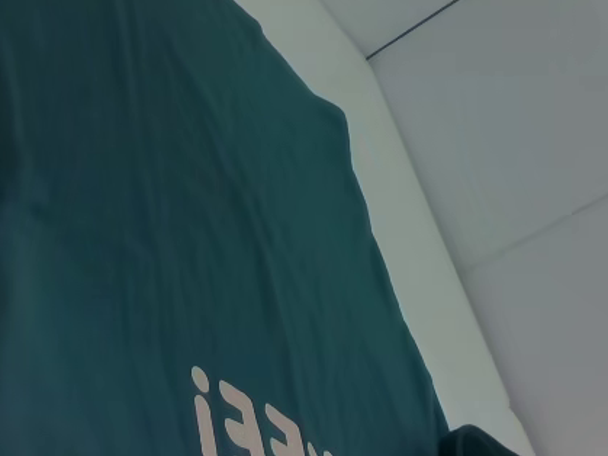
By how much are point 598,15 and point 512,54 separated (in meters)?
0.111

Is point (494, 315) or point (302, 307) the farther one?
point (494, 315)

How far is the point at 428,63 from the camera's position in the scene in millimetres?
1248

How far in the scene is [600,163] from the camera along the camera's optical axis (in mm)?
1059

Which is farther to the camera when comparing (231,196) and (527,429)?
(527,429)

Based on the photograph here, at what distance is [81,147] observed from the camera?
1.363ft

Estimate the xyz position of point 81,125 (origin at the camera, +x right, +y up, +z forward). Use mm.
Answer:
(-108, 50, 427)

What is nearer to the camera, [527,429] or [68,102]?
[68,102]

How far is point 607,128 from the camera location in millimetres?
1068

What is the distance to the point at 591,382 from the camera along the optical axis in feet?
3.200

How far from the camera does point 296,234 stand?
0.626 meters

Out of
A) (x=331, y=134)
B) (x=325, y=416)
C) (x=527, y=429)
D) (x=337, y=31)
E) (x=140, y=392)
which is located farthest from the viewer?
(x=337, y=31)

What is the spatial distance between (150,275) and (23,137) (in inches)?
3.82

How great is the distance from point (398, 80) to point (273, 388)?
0.865 m

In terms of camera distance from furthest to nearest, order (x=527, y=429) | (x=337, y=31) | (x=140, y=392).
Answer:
(x=337, y=31) → (x=527, y=429) → (x=140, y=392)

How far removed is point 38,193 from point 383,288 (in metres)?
0.437

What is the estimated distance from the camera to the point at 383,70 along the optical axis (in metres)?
1.285

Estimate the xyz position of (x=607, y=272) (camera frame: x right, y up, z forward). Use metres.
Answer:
(0.336, -0.050, 1.009)

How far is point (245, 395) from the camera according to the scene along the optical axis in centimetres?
43.4

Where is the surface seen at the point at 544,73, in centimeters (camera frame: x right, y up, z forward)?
(30.2, 19.5, 114.1)

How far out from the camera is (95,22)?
1.659ft

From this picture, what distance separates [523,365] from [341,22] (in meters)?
0.527

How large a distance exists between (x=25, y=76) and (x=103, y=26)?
122 mm
